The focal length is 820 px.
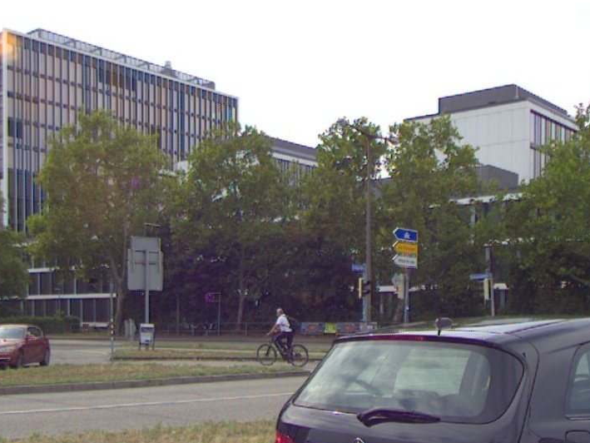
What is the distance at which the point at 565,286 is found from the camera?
4753 cm

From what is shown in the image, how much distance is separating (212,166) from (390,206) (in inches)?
509

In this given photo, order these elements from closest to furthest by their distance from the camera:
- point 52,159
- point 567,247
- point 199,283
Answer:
point 567,247
point 199,283
point 52,159

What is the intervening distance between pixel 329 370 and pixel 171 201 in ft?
194

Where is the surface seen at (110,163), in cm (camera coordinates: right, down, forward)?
(-1514, -445, 6706)

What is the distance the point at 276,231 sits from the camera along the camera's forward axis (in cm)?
5346

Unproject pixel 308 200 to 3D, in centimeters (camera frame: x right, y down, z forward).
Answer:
(71, -115, 4881)

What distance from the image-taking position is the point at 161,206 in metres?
57.2

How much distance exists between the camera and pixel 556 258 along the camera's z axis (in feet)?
149

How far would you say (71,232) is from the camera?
6456cm

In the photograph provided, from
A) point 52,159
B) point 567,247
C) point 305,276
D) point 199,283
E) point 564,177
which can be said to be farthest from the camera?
point 52,159

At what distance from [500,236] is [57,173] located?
1294 inches

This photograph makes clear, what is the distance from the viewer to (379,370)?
4.80m

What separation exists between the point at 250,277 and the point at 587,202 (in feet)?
72.6

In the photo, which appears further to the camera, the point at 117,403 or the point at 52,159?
the point at 52,159

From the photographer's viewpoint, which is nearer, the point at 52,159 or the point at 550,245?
the point at 550,245

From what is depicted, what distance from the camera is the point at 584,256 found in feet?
150

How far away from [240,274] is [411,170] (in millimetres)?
15254

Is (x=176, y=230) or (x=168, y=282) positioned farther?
(x=168, y=282)

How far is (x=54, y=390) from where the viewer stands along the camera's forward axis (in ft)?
49.2

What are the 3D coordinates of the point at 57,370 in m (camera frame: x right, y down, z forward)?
(-5.48, 3.27, 18.31)

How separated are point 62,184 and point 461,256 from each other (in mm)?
32066

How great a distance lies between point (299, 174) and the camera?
169ft
